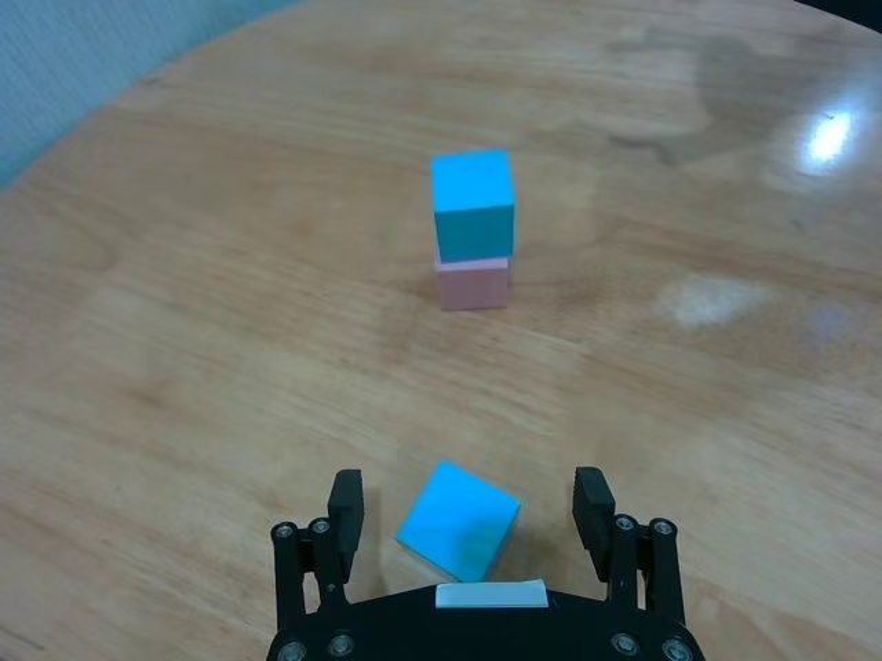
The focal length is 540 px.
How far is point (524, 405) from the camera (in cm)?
22.0
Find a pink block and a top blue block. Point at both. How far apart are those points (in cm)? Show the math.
Pink block: pixel (470, 285), depth ≈ 23.0 cm
Top blue block: pixel (466, 179), depth ≈ 20.5 cm
Difference across the image ≈ 3.8 cm
Depth difference = 23.0 - 20.5 = 2.5 cm
Total distance = √(difference across the image² + depth difference²) = √(3.8² + 2.5²) = 4.5 cm
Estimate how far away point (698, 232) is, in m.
0.256
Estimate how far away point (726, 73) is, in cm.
31.1
